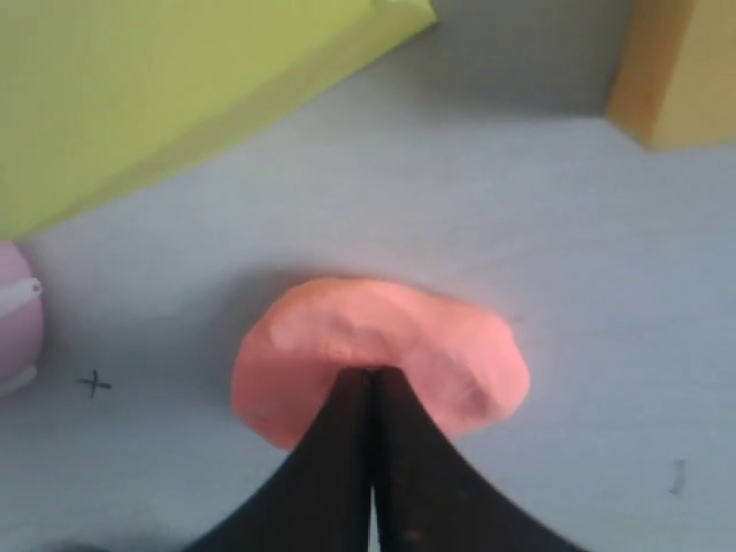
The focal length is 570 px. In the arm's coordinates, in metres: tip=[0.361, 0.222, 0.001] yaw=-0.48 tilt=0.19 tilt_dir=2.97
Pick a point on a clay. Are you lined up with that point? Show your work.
Clay: at (455, 351)
Going straight down, the gripper lands at: (388, 354)
Gap right in the picture ≈ 0.016 m
Gap up in the picture ≈ 0.013 m
Picture right, in the arm's axes = (cos(yaw), sin(yaw)) = (cos(-0.48), sin(-0.48)) = (0.887, -0.462)
Picture up, in the arm's axes = (-sin(yaw), cos(yaw)) = (0.462, 0.887)
Move = gap right × picture right + gap up × picture up = 0.016 × (0.887, -0.462) + 0.013 × (0.462, 0.887) = (0.020, 0.004) m
New position = tip + move = (0.361, 0.222) + (0.020, 0.004) = (0.381, 0.226) m
Distance to move = √(0.020² + 0.004²) = 0.02040 m
Lined up (within 0.02 m)? 0.02040 ≥ 0.02, so no
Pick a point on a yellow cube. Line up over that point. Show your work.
Yellow cube: at (123, 91)
Going straight down, the gripper lands at: (388, 354)
Gap right in the picture ≈ -0.027 m
Gap up in the picture ≈ 0.069 m
Picture right, in the arm's axes = (cos(yaw), sin(yaw)) = (cos(-0.48), sin(-0.48)) = (0.887, -0.462)
Picture up, in the arm's axes = (-sin(yaw), cos(yaw)) = (0.462, 0.887)
Move = gap right × picture right + gap up × picture up = -0.027 × (0.887, -0.462) + 0.069 × (0.462, 0.887) = (0.008, 0.074) m
New position = tip + move = (0.361, 0.222) + (0.008, 0.074) = (0.369, 0.296) m
Distance to move = √(0.008² + 0.074²) = 0.074 m
Lined up already (within 0.02 m)? 0.074 ≥ 0.02, so no
